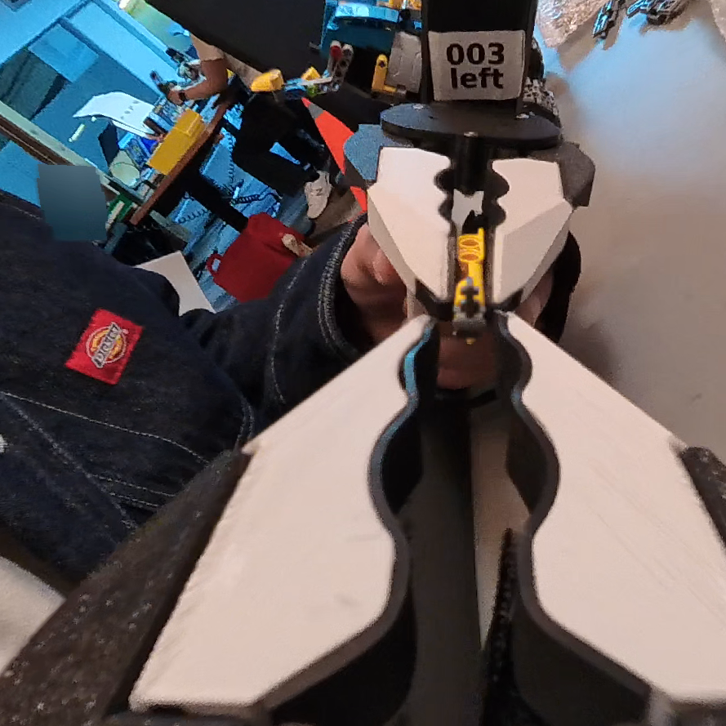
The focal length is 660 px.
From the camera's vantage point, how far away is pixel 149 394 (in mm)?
329

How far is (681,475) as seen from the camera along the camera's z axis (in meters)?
0.083

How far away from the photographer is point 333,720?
0.070m

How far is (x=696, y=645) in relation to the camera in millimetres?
62

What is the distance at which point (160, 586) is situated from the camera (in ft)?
0.257

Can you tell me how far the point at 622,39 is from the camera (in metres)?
0.466

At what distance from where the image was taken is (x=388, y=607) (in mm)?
71

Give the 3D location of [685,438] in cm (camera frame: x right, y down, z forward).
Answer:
(12.6, 3.0, 23.5)

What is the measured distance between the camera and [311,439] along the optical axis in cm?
9.9

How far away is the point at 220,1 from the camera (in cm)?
124.6
